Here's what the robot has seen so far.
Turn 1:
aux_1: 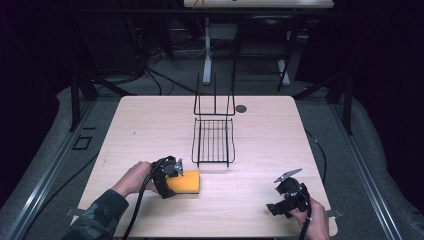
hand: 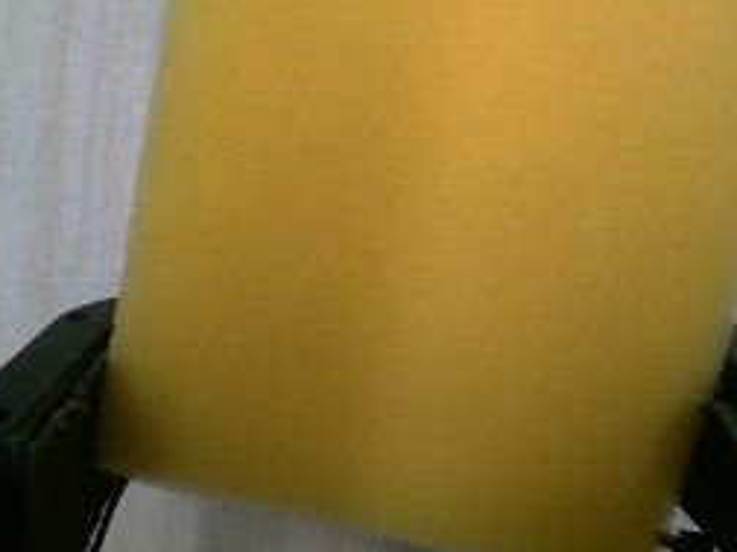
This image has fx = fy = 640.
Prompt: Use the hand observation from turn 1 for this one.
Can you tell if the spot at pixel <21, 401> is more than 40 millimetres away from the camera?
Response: Yep.

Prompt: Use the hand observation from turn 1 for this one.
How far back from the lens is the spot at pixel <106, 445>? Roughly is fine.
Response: ~75 millimetres.

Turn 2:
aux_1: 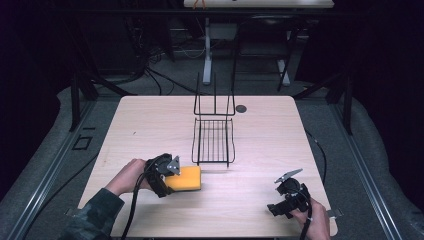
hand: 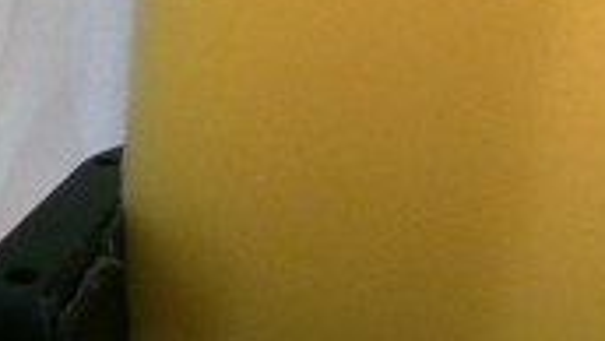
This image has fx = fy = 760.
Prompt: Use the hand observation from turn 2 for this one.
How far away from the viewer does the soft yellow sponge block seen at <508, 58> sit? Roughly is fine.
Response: ~67 millimetres.

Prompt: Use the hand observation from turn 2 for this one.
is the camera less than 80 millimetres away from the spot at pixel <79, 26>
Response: Nope.

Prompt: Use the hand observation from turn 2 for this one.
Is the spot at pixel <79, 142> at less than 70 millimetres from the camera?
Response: Nope.

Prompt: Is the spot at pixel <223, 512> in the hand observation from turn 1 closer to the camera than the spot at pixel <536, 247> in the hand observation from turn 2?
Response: Nope.

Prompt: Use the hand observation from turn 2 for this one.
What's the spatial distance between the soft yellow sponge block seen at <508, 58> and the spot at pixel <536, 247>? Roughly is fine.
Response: ~18 millimetres.

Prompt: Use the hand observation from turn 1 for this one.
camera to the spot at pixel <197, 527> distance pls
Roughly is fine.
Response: ~110 millimetres.

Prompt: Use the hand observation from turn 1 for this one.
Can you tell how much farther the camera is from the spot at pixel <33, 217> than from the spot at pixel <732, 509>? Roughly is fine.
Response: ~33 millimetres.

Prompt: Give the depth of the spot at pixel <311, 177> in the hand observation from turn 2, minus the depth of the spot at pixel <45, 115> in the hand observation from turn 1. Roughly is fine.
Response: -31 millimetres.

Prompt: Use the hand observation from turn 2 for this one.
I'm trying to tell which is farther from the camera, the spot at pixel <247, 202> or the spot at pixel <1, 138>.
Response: The spot at pixel <1, 138>.

